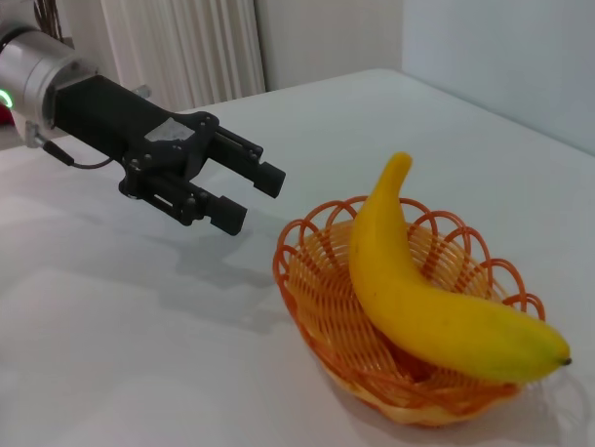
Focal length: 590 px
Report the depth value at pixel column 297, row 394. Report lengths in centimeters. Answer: It's about 31.6cm away.
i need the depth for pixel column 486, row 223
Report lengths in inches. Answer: Close to 17.6in.
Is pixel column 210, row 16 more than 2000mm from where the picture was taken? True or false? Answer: false
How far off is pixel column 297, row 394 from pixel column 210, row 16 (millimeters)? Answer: 1501mm
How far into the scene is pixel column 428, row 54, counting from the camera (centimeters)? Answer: It's 72.1cm away.
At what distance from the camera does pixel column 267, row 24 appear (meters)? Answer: Somewhere near 1.715m.
